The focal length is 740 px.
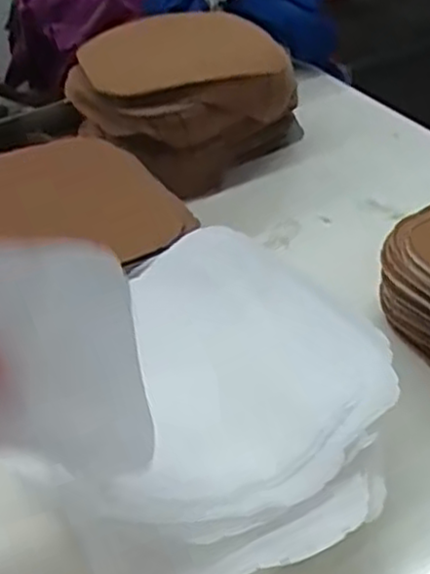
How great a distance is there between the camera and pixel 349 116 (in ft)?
2.12

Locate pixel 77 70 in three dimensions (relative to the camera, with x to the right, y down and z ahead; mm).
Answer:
(-104, -164, 580)

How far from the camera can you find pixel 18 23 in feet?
2.25

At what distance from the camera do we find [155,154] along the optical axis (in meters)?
0.55

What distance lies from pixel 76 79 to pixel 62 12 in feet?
0.33

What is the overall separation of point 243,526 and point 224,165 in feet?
1.17

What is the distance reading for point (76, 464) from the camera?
30.1cm

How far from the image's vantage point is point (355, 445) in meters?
0.31

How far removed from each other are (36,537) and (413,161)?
0.42 meters

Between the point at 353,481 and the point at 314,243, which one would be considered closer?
the point at 353,481

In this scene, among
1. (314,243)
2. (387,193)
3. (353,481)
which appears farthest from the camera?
(387,193)

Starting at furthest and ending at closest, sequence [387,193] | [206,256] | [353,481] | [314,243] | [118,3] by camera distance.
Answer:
[118,3] > [387,193] > [314,243] > [206,256] > [353,481]

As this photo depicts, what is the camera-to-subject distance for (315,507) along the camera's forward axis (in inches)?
11.69

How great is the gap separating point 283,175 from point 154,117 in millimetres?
115

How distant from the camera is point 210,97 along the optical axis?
53.1cm

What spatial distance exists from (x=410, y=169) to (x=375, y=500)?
13.93 inches

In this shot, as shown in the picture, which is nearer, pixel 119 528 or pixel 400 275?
pixel 119 528

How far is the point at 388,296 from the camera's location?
42.9 cm

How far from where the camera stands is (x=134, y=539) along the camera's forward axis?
281 millimetres

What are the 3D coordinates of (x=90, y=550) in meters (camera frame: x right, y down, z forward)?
(-0.047, 0.100, 0.283)

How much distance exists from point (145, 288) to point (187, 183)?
0.21 metres

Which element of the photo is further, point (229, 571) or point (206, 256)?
point (206, 256)

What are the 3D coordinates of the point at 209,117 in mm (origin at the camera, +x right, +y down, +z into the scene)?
(-4, -121, 538)
